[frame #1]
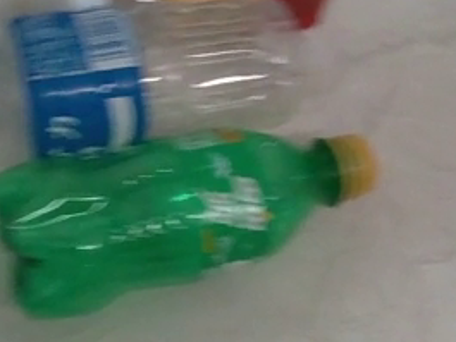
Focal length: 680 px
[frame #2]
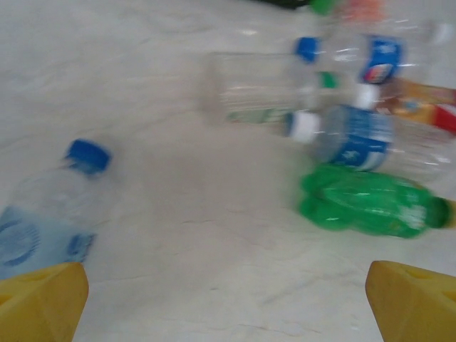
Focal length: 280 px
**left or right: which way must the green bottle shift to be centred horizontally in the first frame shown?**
right

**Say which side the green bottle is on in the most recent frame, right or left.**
right

